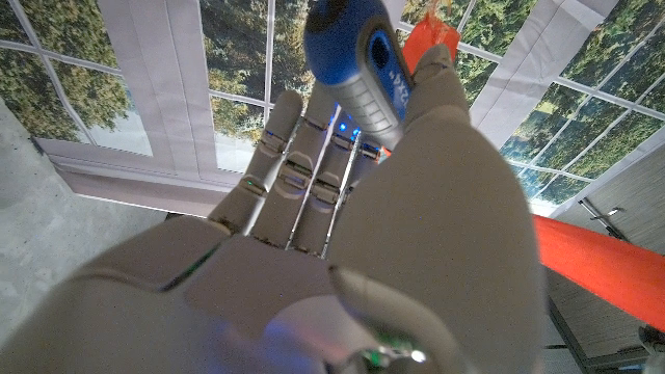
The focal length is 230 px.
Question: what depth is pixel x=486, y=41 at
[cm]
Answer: It's 44.1 centimeters away.

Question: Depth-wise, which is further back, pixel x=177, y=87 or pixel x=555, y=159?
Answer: It would be pixel x=555, y=159.

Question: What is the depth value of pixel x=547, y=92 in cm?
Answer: Approximately 52.2 centimeters.

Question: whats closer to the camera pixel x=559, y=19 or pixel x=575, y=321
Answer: It's pixel x=559, y=19.

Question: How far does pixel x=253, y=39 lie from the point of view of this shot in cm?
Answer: Pixel x=253, y=39 sits about 41.5 centimeters away.

